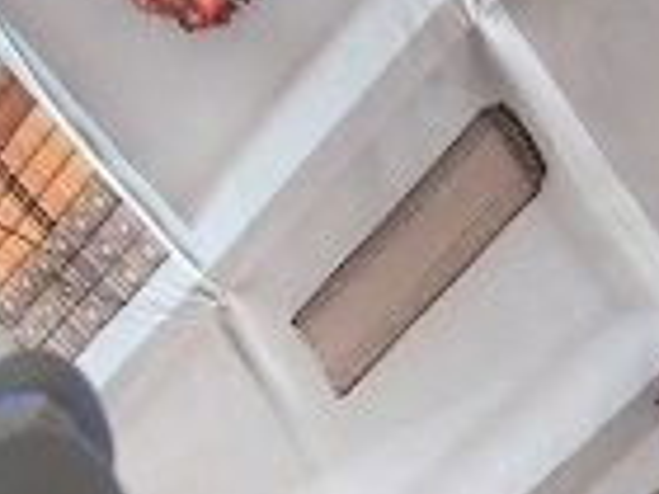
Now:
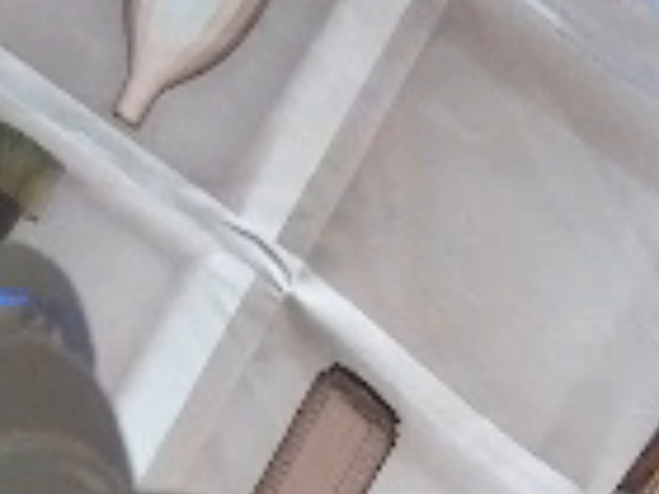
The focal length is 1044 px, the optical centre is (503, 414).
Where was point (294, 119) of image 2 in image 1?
out of view
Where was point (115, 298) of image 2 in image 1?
out of view
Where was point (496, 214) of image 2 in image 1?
out of view
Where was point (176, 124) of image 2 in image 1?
out of view
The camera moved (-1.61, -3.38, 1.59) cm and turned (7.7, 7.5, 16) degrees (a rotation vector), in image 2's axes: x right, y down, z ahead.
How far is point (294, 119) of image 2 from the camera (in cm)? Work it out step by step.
Same point in image 1: out of view, so can't triangulate
Depth ≈ 49.0 cm
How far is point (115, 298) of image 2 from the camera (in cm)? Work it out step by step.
Same point in image 1: out of view, so can't triangulate
Depth ≈ 50.3 cm
